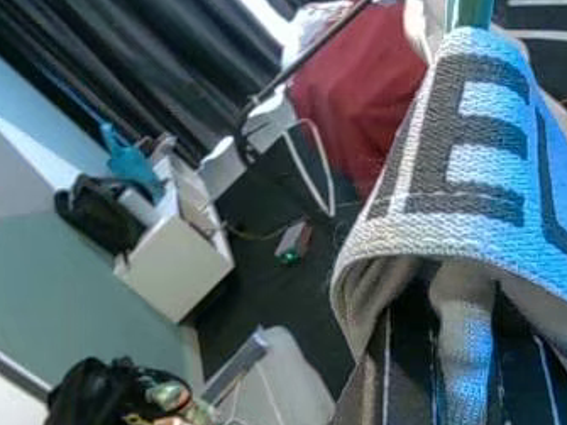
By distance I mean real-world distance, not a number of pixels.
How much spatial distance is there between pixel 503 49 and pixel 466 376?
5.3cm

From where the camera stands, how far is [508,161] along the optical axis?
0.086 m

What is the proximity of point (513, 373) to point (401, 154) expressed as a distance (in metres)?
0.033

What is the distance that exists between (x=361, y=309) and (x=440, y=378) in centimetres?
1.6

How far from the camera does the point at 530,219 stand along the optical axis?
0.079 meters

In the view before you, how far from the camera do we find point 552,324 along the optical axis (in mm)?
80

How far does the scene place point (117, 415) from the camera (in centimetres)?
154.6

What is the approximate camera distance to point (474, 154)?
0.282 feet

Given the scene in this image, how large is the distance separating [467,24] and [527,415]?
6.9 centimetres

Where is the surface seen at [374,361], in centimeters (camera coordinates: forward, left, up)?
(8.1, -1.1, -1.8)

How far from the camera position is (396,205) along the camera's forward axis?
0.275 feet

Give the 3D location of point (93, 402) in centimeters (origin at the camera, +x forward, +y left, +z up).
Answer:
(157.3, 40.7, -41.5)

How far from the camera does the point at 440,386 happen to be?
0.078 meters

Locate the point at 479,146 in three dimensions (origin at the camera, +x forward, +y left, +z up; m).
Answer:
(0.087, -0.026, 0.009)

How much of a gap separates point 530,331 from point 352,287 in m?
0.024

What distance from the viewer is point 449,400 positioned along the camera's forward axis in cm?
7.7

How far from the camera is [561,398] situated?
73mm
